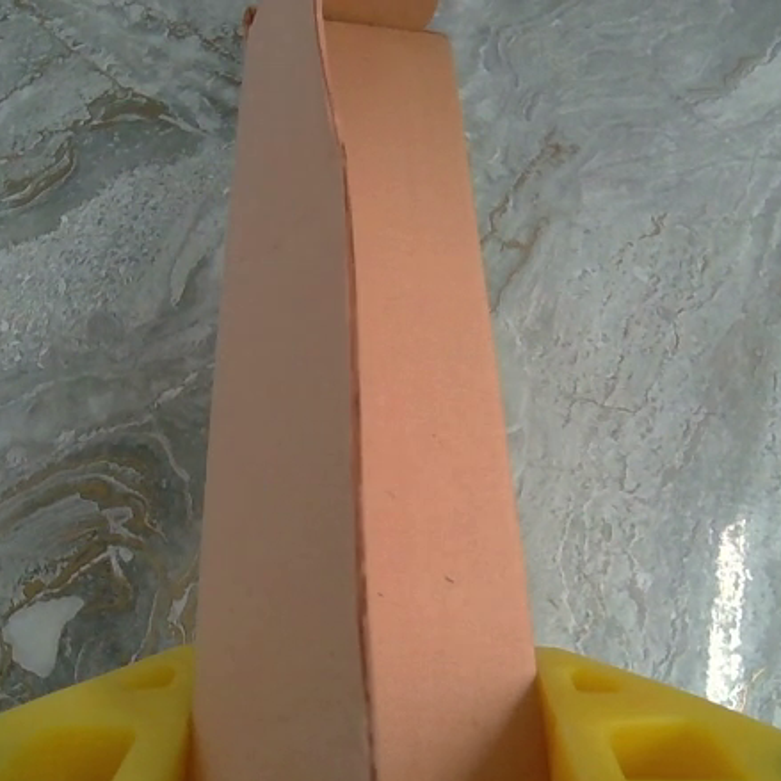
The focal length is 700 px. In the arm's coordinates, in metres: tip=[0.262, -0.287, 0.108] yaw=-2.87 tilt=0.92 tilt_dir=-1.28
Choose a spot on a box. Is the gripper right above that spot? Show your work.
Box: at (358, 429)
Spot straight below the gripper: (367, 690)
Offset right in the image ≈ -0.002 m
Offset up in the image ≈ 0.024 m
Image right, in the arm's axes = (cos(yaw), sin(yaw)) = (cos(-2.87), sin(-2.87)) = (-0.963, -0.268)
Image up, in the arm's axes = (-sin(yaw), cos(yaw)) = (0.268, -0.963)
Move = offset right × image right + offset up × image up = -0.002 × (-0.963, -0.268) + 0.024 × (0.268, -0.963) = (0.008, -0.023) m
Target = tip + move = (0.262, -0.287) + (0.008, -0.023) = (0.270, -0.310) m
Distance to move = √(0.008² + (-0.023)²) = 0.024 m
Lined up (within 0.02 m)? 0.024 ≥ 0.02, so no
